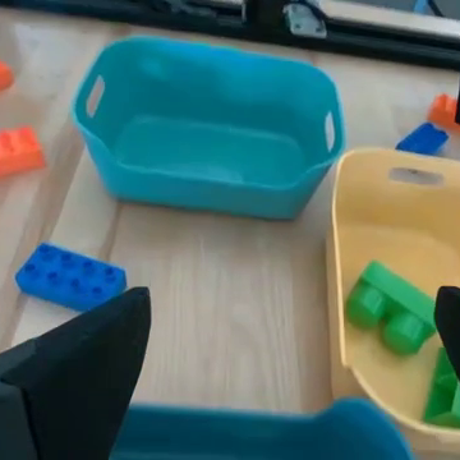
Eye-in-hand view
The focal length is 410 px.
To grab the blue block at 63,276, should the gripper head right or left in the camera's view?
Answer:
Left
Sweeping left in the camera image, does the gripper travel away from or toward the blue block at 63,276?
Answer:
Toward
